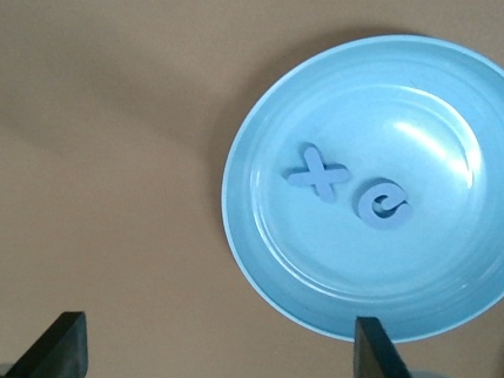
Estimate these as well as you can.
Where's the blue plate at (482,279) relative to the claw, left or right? right
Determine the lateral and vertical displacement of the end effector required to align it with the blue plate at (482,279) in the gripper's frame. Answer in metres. right: 0.159 metres and down: 0.022 metres
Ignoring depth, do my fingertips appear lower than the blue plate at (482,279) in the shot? yes
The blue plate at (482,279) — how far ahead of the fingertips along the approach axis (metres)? 0.126 metres
